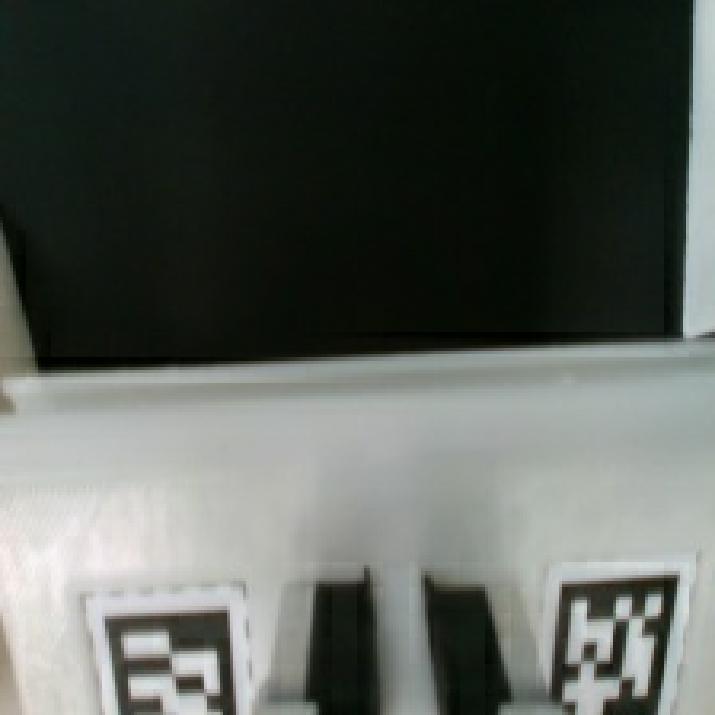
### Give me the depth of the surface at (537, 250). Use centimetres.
13.2 centimetres

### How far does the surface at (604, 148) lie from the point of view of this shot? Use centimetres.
12.8 centimetres

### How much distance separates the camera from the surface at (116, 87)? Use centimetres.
11.9 centimetres

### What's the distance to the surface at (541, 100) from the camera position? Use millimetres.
125 millimetres

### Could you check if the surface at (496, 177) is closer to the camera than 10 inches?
yes

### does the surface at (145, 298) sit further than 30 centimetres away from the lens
no

